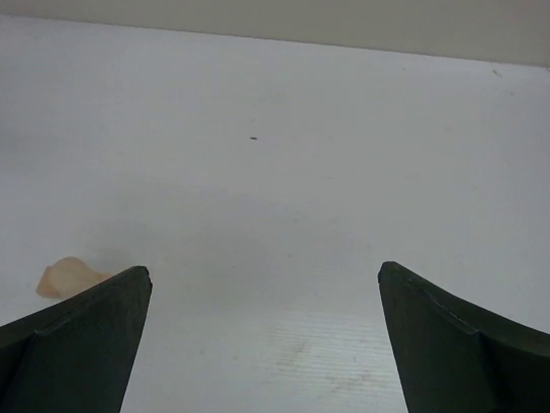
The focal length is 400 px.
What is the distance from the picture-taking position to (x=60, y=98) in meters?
0.54

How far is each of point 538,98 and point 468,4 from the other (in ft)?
0.53

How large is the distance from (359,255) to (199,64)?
0.36m

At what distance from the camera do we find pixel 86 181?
0.47 meters

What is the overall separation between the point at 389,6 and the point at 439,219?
0.967 ft

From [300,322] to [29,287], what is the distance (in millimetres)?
279

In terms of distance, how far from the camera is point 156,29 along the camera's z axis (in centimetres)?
62.1

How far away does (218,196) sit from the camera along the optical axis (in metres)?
0.46

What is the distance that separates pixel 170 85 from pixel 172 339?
1.139ft

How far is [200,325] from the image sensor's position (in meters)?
0.39

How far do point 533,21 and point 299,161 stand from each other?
36.1 cm

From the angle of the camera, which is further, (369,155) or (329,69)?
(329,69)

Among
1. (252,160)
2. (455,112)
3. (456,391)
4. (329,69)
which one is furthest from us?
(329,69)

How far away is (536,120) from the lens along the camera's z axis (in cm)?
52.8

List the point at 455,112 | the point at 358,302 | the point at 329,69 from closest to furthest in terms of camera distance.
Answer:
the point at 358,302, the point at 455,112, the point at 329,69

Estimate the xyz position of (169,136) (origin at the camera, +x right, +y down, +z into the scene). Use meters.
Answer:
(-0.133, -0.089, 0.510)

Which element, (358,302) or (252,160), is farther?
(252,160)

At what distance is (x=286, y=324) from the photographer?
1.269 feet

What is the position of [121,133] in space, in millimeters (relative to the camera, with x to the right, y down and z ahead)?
(-195, -93, 512)

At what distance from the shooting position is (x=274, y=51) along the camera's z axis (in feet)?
1.96

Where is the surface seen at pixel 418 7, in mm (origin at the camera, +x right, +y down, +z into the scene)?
(189, -262, 531)

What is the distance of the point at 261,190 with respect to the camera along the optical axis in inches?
18.43

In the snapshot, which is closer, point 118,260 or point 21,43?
point 118,260
